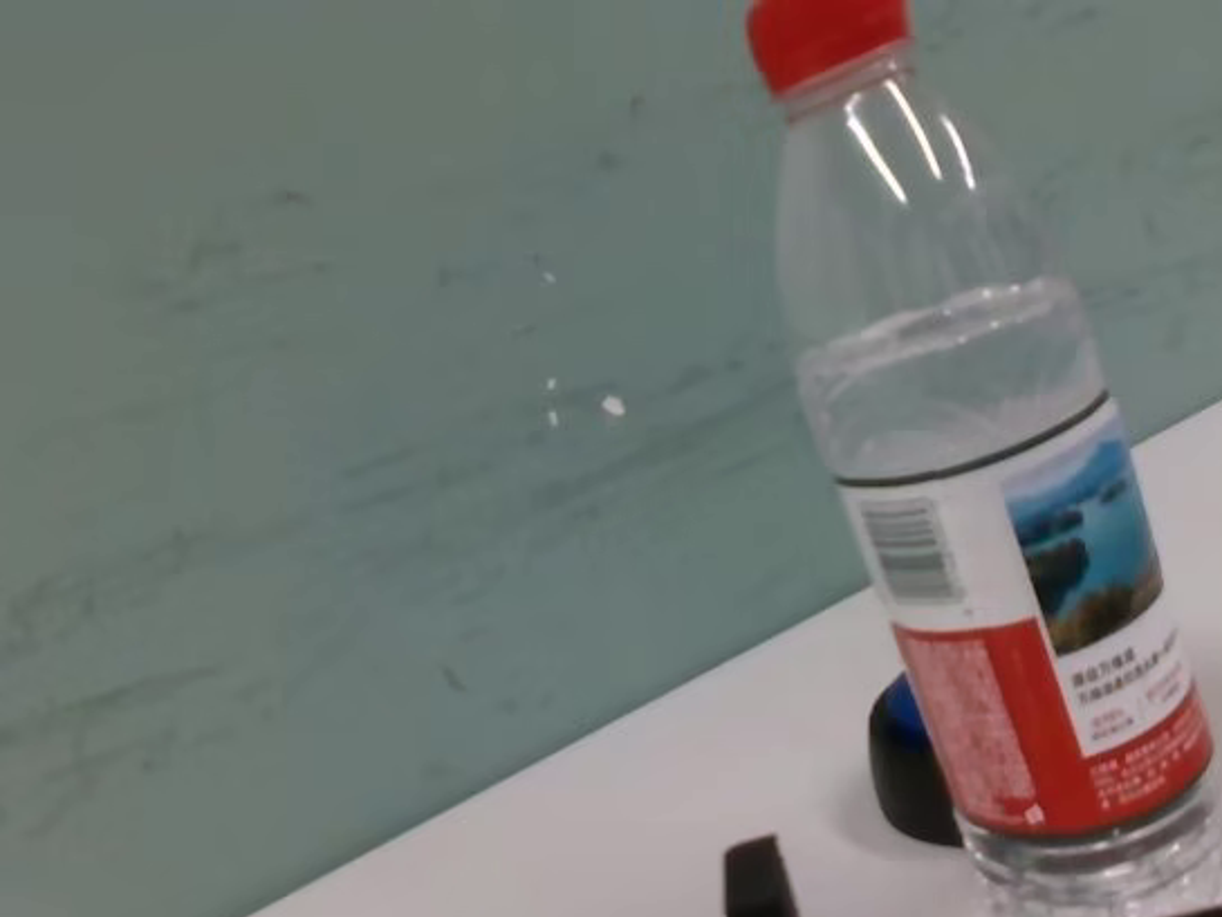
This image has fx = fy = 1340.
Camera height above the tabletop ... 203 mm
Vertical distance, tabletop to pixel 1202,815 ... 28 mm
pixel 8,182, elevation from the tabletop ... 274 mm
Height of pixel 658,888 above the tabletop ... 0 mm
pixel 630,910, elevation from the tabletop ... 0 mm
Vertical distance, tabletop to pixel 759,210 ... 176 mm
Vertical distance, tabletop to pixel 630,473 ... 95 mm
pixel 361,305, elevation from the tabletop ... 197 mm
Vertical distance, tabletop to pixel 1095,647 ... 80 mm
